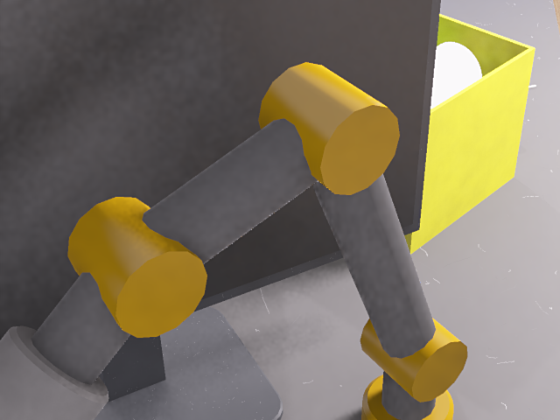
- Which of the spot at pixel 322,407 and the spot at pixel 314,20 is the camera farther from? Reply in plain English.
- Farther: the spot at pixel 322,407
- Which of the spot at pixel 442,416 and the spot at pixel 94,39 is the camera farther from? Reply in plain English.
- Farther: the spot at pixel 442,416
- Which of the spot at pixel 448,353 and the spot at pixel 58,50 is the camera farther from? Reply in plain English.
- Farther: the spot at pixel 448,353
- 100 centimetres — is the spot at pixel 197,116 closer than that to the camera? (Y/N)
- Y
